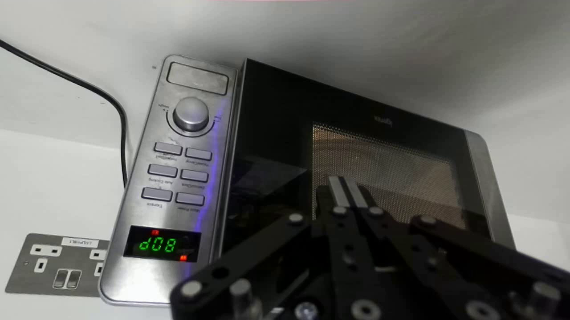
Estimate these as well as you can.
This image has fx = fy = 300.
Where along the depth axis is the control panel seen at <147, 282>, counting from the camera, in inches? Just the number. 9.1
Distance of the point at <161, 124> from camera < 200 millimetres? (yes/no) No.
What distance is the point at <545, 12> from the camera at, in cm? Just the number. 27.7
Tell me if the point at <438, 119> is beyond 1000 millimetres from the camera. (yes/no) No.
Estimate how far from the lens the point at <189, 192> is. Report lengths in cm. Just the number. 26.7
